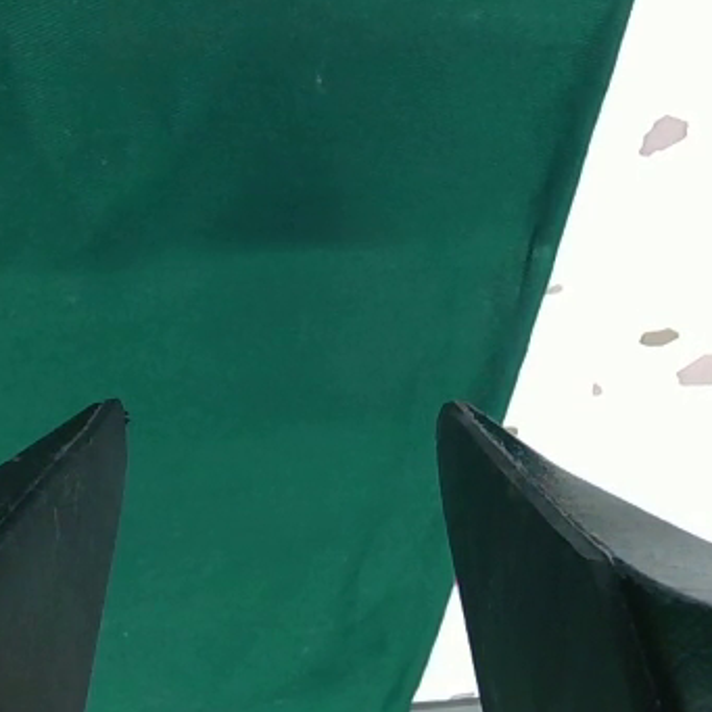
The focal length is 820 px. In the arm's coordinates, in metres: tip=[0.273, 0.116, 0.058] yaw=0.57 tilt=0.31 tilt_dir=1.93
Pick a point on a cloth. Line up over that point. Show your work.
Cloth: pixel (124, 84)
Spot straight below the gripper: (268, 288)
Offset right in the picture: about -0.028 m
Offset up in the picture: about 0.049 m
Picture right, in the arm's axes = (cos(yaw), sin(yaw)) = (cos(0.57), sin(0.57)) = (0.842, 0.540)
Picture up, in the arm's axes = (-sin(yaw), cos(yaw)) = (-0.540, 0.842)
Move = offset right * picture right + offset up * picture up = -0.028 * (0.842, 0.540) + 0.049 * (-0.540, 0.842) = (-0.050, 0.026) m
Goal = tip + move = (0.273, 0.116) + (-0.050, 0.026) = (0.223, 0.142) m
Length of the move = sqrt((-0.050)^2 + 0.026^2) = 0.056 m
Lined up to begin with (within 0.02 m)? 0.056 >= 0.02, so no
